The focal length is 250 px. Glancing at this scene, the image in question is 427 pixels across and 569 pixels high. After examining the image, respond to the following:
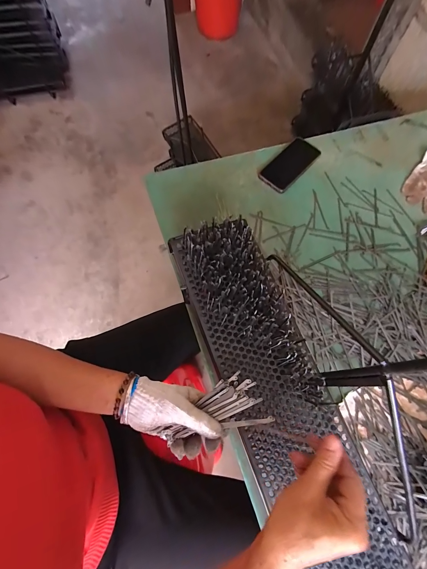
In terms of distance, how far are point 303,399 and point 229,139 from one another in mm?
1750

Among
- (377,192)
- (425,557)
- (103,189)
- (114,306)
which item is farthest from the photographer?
(103,189)

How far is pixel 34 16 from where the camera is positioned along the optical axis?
1.562 m

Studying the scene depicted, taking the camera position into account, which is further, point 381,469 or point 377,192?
point 377,192

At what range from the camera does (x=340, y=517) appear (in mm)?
189

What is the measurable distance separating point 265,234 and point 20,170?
1520mm

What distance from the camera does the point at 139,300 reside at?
1.178 m

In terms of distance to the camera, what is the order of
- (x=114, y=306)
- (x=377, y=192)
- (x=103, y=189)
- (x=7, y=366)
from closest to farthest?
(x=7, y=366) < (x=377, y=192) < (x=114, y=306) < (x=103, y=189)

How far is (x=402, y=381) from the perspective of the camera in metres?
0.440

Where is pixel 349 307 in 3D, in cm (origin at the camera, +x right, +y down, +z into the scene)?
(27.3, 5.2, 49.4)

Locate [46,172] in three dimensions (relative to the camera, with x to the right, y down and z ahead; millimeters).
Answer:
(-872, -557, 1444)

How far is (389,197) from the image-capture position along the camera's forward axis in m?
0.625

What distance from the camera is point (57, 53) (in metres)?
1.669

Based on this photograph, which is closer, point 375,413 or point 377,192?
point 375,413

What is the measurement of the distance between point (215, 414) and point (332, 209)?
520 millimetres

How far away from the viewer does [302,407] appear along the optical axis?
0.336 m

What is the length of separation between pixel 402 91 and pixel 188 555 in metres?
1.618

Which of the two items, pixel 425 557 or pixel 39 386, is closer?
pixel 39 386

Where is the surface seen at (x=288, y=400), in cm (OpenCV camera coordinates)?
(10.9, 17.3, 34.3)

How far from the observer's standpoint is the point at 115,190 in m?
1.419

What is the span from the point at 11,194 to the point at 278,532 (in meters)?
1.889

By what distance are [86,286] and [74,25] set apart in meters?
2.145

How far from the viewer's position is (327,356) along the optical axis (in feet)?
1.499
